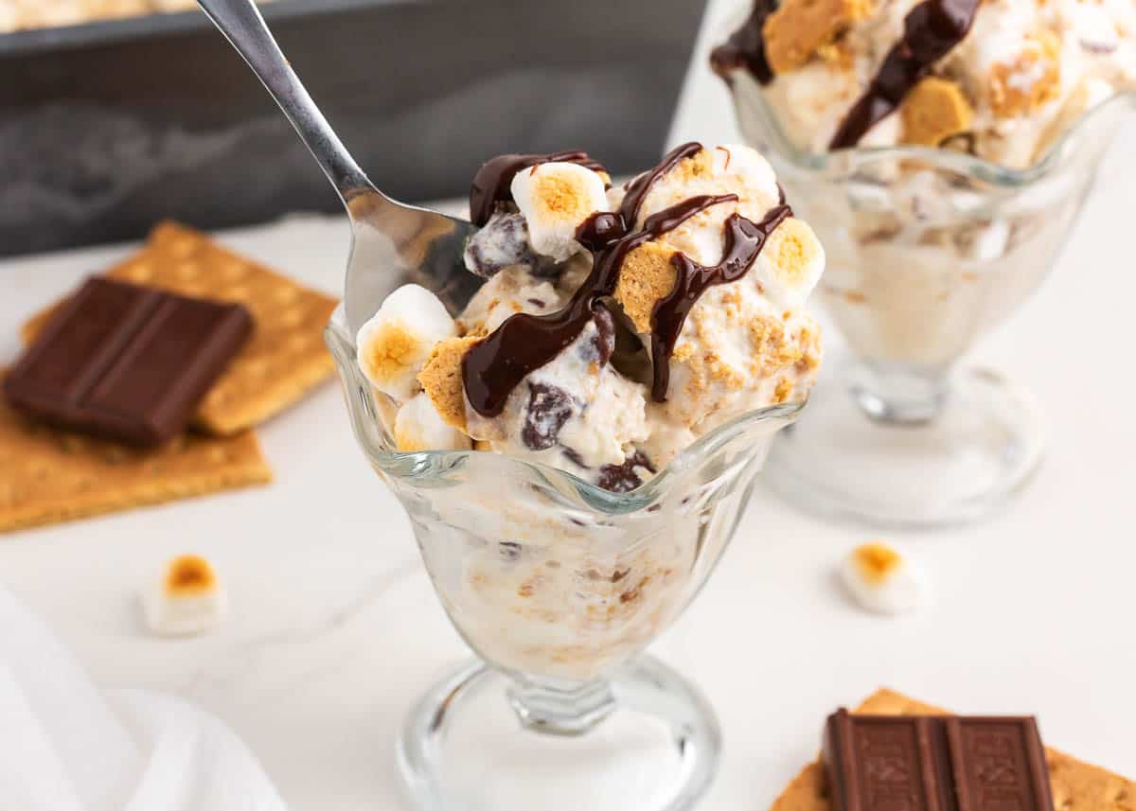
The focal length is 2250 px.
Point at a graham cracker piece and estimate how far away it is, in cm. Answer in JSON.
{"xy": [269, 307], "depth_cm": 61.9}
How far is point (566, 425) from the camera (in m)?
0.403
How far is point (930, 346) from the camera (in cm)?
55.7
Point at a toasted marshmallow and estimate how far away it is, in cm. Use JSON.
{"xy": [402, 340], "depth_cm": 41.5}
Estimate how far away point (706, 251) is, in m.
0.412
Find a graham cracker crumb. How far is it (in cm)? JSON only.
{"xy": [448, 379], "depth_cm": 40.6}
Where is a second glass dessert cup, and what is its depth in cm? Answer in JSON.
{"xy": [920, 317], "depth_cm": 54.3}
